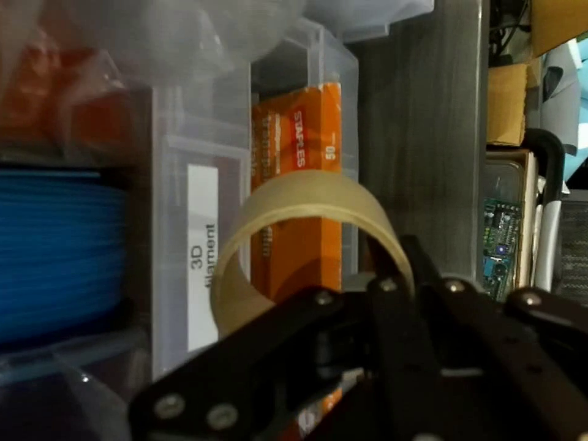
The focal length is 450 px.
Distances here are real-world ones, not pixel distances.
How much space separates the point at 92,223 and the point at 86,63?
67mm

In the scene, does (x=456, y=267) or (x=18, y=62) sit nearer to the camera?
(x=18, y=62)

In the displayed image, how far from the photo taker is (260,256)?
311 millimetres

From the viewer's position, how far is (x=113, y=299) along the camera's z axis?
21.4 cm

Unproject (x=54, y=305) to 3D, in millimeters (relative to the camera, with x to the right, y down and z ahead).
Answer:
(-99, 35, 191)

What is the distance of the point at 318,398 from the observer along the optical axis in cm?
11.8

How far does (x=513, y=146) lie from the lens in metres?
0.507

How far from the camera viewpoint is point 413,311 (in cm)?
11.1

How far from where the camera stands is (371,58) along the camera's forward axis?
0.332 m

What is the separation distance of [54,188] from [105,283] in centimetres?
4.9

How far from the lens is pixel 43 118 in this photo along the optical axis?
172 mm

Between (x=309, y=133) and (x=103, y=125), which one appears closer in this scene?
(x=103, y=125)

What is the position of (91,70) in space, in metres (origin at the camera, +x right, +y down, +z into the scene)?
(-0.076, -0.057, 0.174)

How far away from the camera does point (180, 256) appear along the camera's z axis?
0.194 metres

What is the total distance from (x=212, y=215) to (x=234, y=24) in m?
0.089

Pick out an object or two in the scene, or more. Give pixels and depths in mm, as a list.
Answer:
- filament bin [171,207]: 191 mm

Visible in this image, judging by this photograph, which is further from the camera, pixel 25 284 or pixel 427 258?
pixel 25 284

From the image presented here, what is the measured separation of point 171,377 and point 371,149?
26.8 cm
